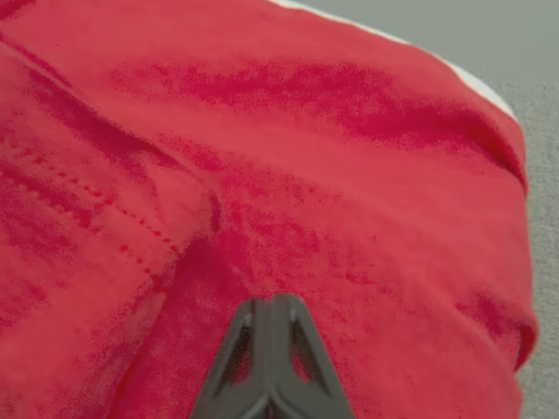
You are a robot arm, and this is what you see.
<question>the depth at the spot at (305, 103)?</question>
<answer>about 14.1 cm</answer>
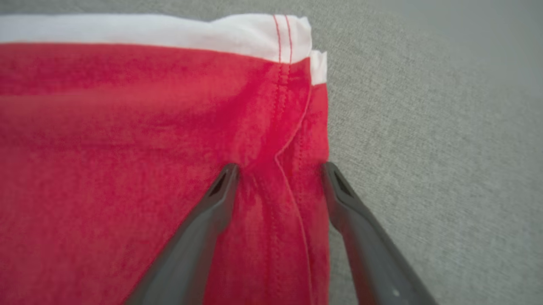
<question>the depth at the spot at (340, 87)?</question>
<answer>about 11.2 cm</answer>
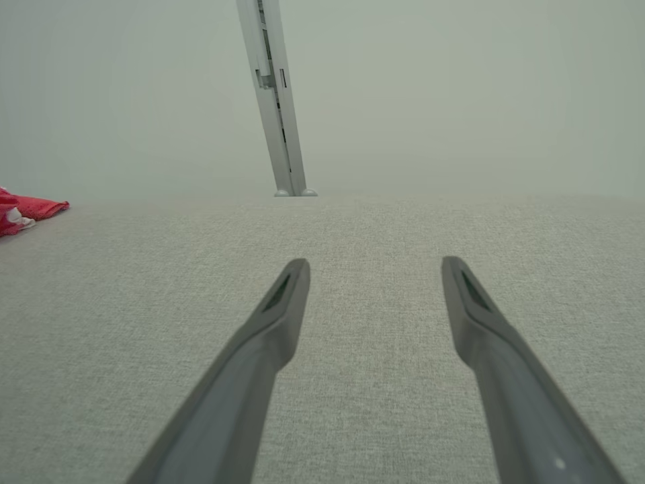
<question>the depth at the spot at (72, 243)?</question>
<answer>about 40.9 cm</answer>
